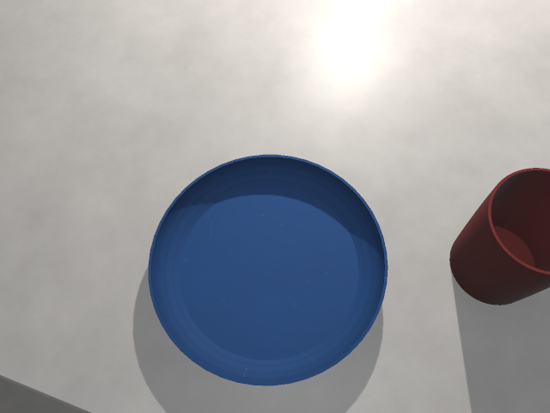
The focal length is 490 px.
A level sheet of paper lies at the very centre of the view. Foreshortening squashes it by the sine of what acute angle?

66°.

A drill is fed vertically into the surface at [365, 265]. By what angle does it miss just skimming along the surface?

55°.

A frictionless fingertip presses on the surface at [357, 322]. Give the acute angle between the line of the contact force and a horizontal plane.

48°.

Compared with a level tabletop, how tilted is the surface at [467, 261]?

88°.

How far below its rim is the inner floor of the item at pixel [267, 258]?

2.2cm.

